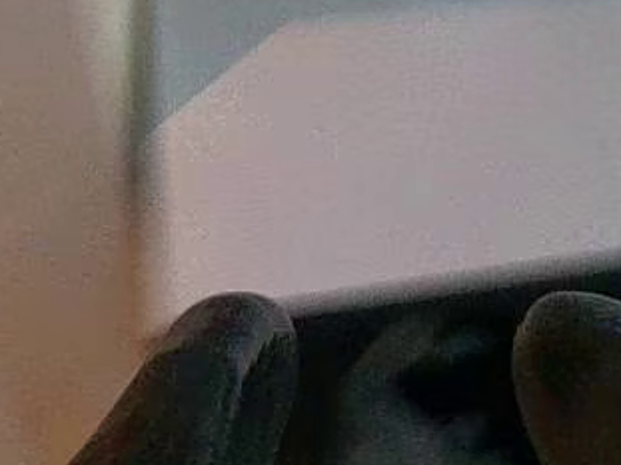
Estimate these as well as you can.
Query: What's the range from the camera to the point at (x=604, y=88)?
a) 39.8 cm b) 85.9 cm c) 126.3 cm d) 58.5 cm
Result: a
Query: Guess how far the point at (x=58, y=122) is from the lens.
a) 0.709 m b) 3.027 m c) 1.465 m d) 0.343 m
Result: d
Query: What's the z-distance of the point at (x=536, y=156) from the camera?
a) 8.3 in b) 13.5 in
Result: b
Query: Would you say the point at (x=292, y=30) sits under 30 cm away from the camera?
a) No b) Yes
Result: a
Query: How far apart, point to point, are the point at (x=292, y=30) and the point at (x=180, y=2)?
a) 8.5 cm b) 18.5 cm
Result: a
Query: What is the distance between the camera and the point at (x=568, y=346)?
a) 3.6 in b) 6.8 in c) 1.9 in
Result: a
